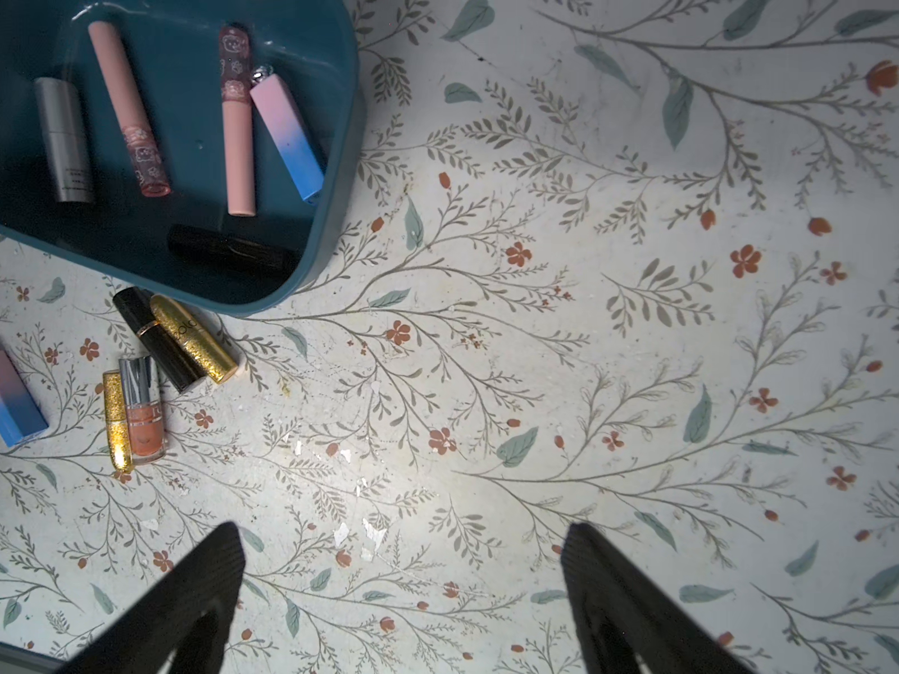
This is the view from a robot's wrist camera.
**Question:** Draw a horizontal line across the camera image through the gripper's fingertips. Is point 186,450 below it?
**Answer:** Nope.

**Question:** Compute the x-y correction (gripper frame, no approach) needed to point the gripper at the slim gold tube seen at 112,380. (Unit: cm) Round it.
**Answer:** 22 to the left and 7 down

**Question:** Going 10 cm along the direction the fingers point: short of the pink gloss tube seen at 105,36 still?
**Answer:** Yep.

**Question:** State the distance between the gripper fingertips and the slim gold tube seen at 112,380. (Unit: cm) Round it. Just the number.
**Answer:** 28

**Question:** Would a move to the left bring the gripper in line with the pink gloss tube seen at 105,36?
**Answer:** Yep.

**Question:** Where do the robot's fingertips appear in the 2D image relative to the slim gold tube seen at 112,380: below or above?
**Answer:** Below.

